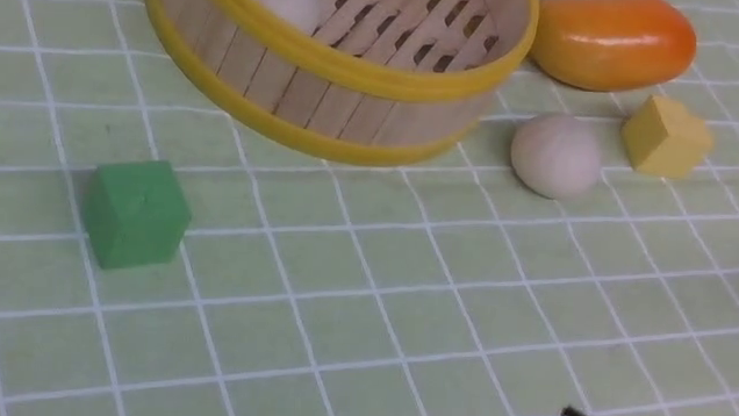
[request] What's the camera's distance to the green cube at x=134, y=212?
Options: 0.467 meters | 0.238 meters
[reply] 0.467 meters
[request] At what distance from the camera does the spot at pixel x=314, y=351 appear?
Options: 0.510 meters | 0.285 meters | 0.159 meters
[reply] 0.510 meters
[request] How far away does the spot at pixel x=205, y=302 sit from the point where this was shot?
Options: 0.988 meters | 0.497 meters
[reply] 0.497 meters
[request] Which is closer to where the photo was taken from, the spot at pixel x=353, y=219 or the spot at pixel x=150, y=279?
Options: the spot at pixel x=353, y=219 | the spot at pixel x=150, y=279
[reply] the spot at pixel x=150, y=279
